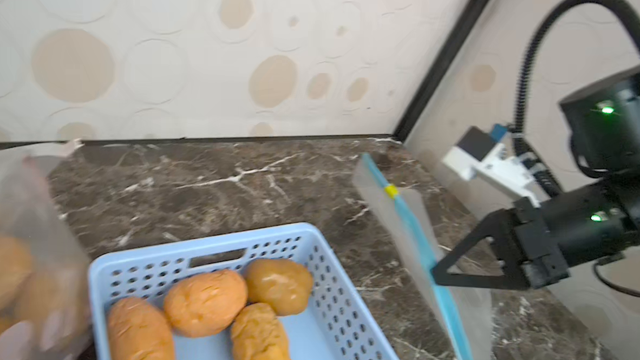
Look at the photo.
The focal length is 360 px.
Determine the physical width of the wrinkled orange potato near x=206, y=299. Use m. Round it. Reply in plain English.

The span of the wrinkled orange potato near x=206, y=299 from edge to edge is 0.08 meters.

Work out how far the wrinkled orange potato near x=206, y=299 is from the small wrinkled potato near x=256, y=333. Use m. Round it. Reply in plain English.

Straight-line distance, the wrinkled orange potato near x=206, y=299 to the small wrinkled potato near x=256, y=333: 0.06 meters.

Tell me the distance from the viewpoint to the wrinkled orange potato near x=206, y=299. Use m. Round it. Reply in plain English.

The wrinkled orange potato near x=206, y=299 is at a depth of 0.36 meters.

